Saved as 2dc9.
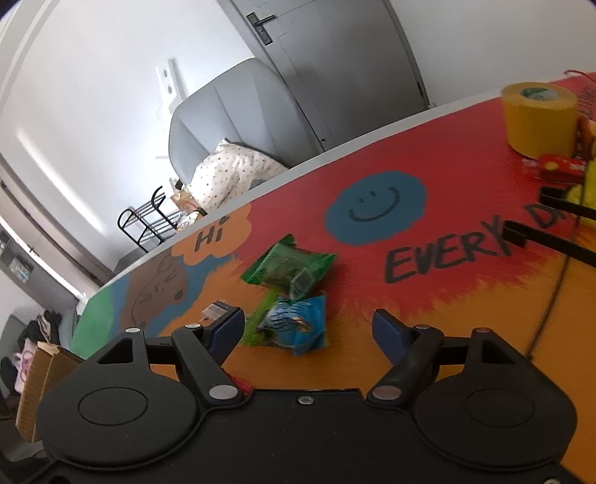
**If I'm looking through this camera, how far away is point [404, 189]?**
23.5 centimeters

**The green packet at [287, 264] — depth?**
20.2 centimeters

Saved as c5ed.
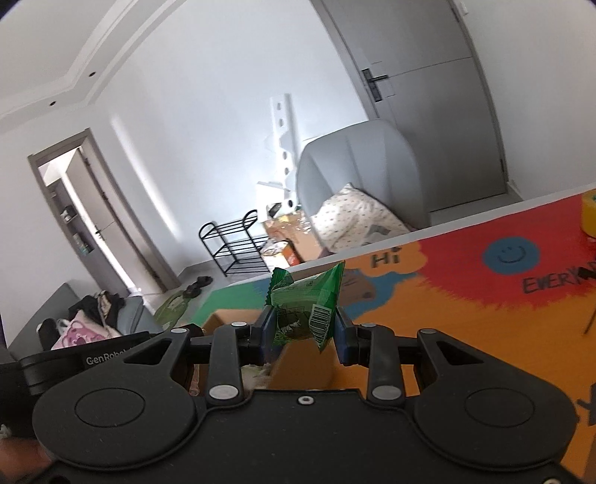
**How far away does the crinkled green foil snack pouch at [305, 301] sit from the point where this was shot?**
13.4 centimeters

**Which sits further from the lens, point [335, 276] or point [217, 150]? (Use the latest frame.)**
point [217, 150]

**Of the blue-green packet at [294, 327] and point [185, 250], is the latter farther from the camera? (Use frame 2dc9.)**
yep

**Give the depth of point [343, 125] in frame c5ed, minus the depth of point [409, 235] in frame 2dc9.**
155.4 centimeters

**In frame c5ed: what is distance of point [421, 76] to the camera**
142.3 centimeters

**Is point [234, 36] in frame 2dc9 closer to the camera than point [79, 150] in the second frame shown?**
yep

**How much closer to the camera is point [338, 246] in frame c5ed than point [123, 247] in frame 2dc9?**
145.3 centimeters

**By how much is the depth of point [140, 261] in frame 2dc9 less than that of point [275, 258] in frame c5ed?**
142.3 centimeters

